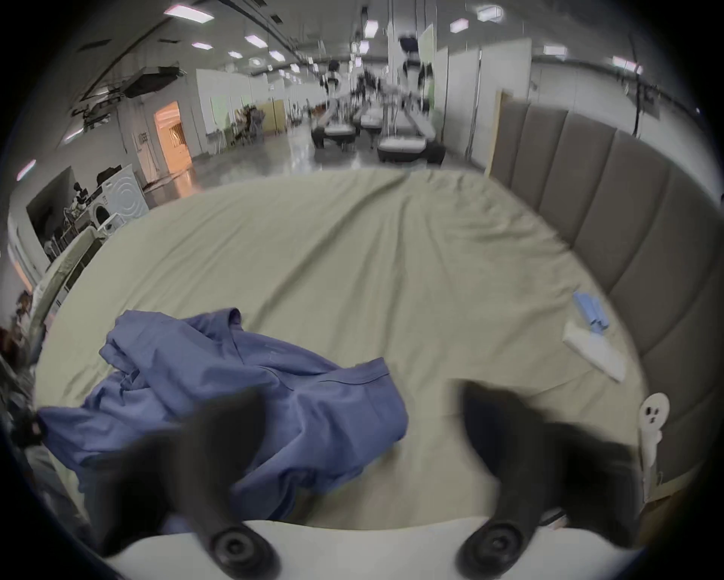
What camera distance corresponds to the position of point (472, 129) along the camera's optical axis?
207.6 cm

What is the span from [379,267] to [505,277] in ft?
0.667

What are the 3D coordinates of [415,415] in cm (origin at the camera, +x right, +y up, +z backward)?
(5.0, -11.7, -17.6)

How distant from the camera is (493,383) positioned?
188mm

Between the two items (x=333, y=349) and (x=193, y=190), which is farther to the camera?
(x=193, y=190)

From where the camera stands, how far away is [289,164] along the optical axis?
2.450 meters

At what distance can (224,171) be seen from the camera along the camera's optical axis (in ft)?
9.303

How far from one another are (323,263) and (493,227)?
358 mm

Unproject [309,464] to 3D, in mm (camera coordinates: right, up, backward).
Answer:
(-34, -112, -106)

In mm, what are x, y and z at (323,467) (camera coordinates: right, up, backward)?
(-25, -116, -108)

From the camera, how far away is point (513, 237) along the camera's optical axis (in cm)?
36.8

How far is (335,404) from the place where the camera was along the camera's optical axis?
0.162 metres

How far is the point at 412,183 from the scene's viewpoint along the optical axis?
0.561 m

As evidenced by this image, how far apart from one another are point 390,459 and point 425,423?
1.84 inches

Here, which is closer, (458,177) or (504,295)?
(504,295)

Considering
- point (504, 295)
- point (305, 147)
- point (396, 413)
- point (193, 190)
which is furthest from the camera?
point (305, 147)

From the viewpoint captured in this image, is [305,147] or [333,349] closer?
[333,349]

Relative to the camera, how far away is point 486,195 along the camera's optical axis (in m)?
0.519

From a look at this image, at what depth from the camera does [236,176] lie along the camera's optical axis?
2421 mm

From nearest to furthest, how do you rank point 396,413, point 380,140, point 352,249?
1. point 396,413
2. point 352,249
3. point 380,140

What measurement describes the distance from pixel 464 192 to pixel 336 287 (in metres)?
0.482

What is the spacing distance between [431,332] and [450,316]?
35 mm

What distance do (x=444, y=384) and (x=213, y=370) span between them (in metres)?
0.218
